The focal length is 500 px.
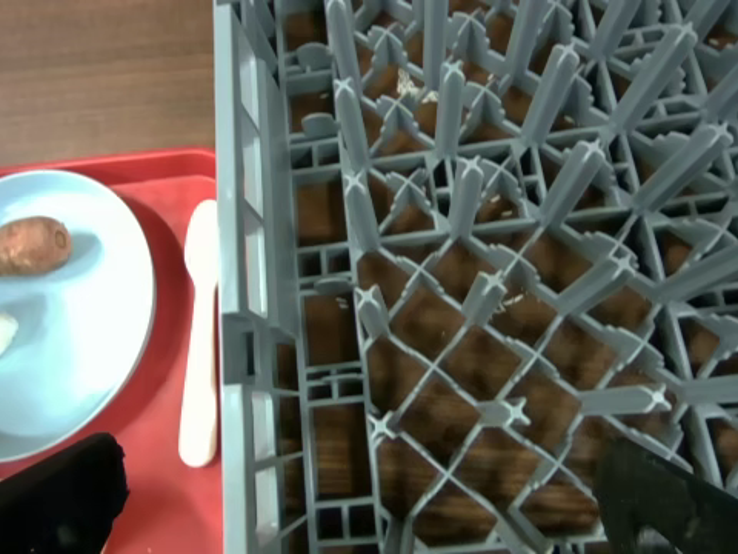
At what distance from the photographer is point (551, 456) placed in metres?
0.262

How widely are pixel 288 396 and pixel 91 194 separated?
0.189m

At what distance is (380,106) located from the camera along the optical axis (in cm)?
31.5

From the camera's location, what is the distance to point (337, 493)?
272 mm

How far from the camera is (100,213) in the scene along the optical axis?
1.056 ft

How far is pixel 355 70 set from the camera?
1.018 feet

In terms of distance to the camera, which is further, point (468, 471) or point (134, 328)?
point (134, 328)

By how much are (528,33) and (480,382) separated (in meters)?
0.203

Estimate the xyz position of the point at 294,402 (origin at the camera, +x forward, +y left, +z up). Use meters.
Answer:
(0.280, 0.042, -0.070)

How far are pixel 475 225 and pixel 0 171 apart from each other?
326mm

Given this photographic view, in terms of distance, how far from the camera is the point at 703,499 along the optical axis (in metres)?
0.069

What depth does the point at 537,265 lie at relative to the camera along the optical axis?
0.298m

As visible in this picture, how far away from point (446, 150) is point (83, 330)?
9.92 inches

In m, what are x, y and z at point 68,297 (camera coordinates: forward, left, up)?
(0.318, 0.195, -0.013)

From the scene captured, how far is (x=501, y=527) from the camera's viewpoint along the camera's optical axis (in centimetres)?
24.5

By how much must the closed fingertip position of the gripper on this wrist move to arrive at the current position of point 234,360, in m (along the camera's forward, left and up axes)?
(0.111, 0.053, 0.000)

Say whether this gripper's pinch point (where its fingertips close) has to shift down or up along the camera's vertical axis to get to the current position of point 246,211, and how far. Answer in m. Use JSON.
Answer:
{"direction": "up", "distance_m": 0.066}

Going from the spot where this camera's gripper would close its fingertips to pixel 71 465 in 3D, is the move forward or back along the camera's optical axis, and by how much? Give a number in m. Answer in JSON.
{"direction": "back", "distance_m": 0.017}

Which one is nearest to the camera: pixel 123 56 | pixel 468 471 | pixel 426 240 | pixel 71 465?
pixel 71 465

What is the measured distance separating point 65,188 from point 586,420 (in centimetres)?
35.1

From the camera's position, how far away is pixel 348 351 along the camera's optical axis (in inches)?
11.55

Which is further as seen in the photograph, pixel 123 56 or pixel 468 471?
pixel 123 56

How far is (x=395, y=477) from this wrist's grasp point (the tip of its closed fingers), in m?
0.189

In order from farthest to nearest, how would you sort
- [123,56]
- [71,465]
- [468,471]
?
[123,56] → [468,471] → [71,465]

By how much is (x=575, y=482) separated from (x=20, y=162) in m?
0.422

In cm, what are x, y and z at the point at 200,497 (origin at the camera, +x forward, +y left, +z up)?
(28.1, 9.6, -12.6)

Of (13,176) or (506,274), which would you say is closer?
(506,274)
